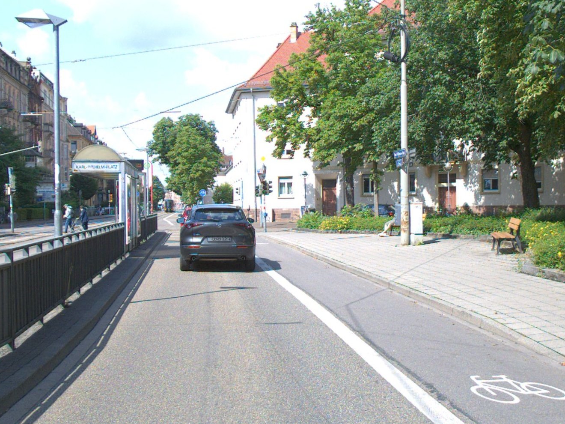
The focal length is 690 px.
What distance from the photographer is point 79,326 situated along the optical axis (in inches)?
319

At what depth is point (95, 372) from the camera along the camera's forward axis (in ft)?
21.0

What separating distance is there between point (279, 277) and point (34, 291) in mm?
7808

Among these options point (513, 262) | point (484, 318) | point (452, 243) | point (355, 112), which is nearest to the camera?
point (484, 318)

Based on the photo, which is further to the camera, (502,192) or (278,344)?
(502,192)

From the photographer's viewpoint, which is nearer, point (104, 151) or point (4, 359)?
point (4, 359)

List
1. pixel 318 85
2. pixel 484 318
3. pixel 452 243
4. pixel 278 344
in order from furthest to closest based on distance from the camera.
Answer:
1. pixel 318 85
2. pixel 452 243
3. pixel 484 318
4. pixel 278 344

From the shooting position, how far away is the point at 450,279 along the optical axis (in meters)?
12.9

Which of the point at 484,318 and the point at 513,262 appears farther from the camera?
the point at 513,262

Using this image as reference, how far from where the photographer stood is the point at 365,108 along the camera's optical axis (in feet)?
114

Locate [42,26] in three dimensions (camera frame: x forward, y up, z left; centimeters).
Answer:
(999, 256, 347)

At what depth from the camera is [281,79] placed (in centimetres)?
4687

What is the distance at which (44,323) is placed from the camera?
8.20 m

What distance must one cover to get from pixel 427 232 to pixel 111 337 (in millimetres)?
19861

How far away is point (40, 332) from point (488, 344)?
5042 mm

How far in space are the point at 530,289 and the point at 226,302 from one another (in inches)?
193

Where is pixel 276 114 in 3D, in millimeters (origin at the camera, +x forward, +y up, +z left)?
(48897, 6541, 405)

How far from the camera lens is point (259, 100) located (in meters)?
55.4

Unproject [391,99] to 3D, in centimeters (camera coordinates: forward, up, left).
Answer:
(2893, 451, -454)

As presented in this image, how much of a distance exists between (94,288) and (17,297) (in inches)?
202

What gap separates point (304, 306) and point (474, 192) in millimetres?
40077

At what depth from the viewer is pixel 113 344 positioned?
764 cm

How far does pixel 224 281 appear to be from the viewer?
14.1 m
